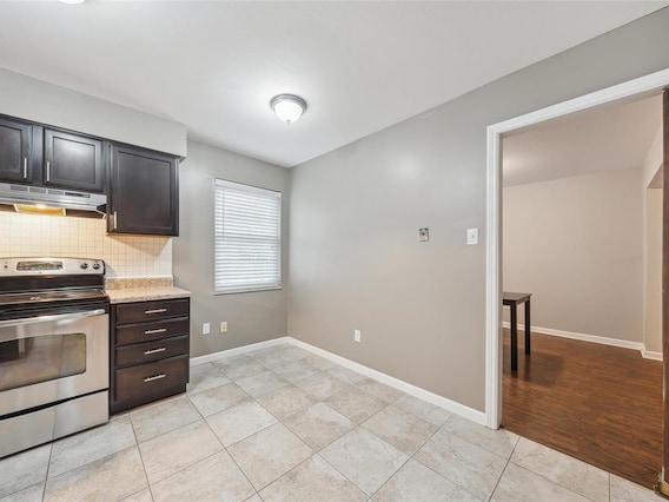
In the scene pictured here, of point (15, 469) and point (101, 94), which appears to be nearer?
point (15, 469)

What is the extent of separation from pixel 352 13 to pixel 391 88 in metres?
0.77

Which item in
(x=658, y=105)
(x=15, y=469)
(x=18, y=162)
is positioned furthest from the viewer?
(x=658, y=105)

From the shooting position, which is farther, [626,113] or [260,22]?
[626,113]

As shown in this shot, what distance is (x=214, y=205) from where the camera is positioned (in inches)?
130

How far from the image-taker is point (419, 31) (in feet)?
5.39

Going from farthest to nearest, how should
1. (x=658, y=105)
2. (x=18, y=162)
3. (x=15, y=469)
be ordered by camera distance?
(x=658, y=105) → (x=18, y=162) → (x=15, y=469)

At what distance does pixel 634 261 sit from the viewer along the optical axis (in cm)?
425

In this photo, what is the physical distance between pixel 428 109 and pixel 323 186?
1485 mm

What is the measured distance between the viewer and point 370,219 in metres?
2.99

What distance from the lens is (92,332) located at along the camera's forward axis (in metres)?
1.95

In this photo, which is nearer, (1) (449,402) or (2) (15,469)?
(2) (15,469)

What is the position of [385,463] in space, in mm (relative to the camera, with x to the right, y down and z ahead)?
(304, 1291, 1714)

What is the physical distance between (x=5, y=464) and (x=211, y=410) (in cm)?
116

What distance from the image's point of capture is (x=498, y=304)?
2093 mm

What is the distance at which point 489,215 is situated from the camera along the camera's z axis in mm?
2108

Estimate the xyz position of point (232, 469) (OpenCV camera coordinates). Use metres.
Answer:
(-0.60, 1.28, 1.60)

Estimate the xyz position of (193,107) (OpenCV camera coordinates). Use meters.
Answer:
(-1.25, -1.26, 2.40)

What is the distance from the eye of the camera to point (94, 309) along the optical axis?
196 cm

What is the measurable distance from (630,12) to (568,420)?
105 inches

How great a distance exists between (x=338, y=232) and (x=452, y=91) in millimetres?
1745

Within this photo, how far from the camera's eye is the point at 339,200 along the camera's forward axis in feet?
10.9

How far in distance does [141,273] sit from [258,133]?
1.87 meters
